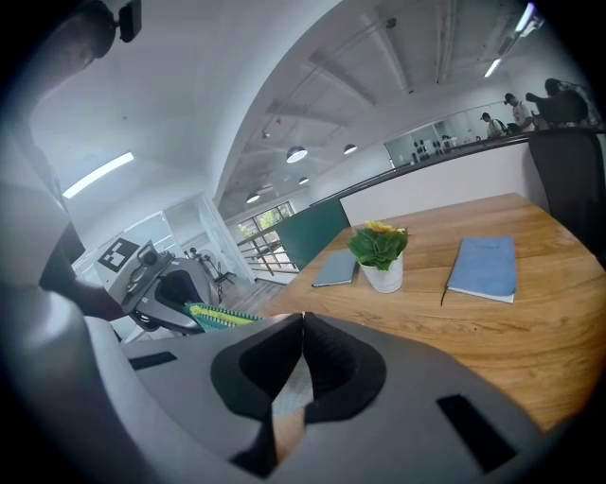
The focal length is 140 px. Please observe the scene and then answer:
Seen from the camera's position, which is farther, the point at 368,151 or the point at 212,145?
the point at 368,151

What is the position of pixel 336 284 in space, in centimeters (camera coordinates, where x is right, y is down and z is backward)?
(10.5, 13.9, -45.5)

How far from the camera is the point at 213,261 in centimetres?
327.5

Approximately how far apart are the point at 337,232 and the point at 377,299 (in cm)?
72.7

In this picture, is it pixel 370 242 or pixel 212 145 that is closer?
pixel 370 242

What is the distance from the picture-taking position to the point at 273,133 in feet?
10.062

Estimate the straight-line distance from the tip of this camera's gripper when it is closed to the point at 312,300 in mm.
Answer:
364

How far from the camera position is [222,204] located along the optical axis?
13.214 feet

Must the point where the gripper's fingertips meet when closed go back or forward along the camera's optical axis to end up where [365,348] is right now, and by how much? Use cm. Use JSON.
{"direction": "back", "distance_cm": 5.0}

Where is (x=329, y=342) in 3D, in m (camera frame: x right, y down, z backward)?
(0.015, 0.061, -0.075)

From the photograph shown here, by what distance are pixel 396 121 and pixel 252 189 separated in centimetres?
522.1

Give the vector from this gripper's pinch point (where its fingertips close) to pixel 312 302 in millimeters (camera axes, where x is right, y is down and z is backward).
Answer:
(34, 139, -328)

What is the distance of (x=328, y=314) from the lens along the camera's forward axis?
1.171 feet

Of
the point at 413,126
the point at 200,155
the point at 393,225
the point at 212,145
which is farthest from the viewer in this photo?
the point at 413,126

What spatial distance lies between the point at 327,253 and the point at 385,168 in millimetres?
5208

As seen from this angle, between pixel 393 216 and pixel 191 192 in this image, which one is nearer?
pixel 393 216

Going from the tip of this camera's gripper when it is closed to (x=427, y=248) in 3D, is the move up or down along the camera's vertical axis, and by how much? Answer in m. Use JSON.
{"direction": "up", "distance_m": 0.033}

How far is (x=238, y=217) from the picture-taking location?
4.311 m

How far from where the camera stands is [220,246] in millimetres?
3172

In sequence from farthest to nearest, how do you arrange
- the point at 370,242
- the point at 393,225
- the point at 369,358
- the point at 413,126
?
the point at 413,126, the point at 393,225, the point at 370,242, the point at 369,358

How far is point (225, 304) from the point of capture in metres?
2.635

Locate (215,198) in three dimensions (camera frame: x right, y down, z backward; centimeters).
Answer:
(-191.8, -92.4, -273.7)

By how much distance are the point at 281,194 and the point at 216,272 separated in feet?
11.274

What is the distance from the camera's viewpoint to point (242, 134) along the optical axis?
4.485 feet

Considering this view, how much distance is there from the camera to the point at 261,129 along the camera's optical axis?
8.955ft

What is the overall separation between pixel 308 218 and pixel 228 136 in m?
1.515

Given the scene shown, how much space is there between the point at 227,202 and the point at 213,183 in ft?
6.171
